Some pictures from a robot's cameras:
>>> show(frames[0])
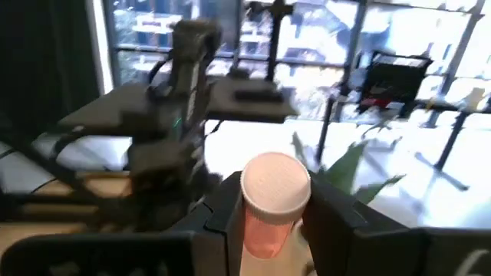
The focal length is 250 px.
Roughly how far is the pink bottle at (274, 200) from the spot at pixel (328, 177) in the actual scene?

1.1 feet

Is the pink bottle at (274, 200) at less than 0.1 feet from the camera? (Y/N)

N

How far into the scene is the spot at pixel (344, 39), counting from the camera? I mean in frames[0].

10.7 feet

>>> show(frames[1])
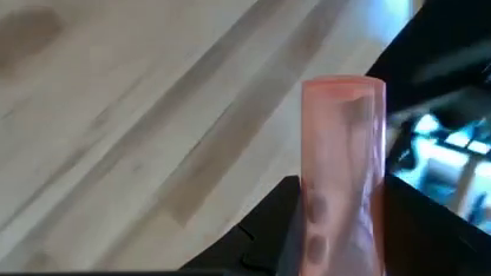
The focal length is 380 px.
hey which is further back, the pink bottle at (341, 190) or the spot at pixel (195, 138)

The spot at pixel (195, 138)

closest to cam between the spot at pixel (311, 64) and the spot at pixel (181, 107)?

The spot at pixel (181, 107)

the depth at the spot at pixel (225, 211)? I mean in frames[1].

1.0 feet

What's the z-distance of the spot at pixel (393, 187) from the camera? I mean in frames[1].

0.3 feet

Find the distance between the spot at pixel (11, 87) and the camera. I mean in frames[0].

6.8 feet

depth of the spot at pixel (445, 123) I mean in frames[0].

9.9 feet

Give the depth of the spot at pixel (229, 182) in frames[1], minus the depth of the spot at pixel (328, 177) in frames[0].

-0.3 feet

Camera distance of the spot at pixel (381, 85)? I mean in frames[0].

6.7 feet

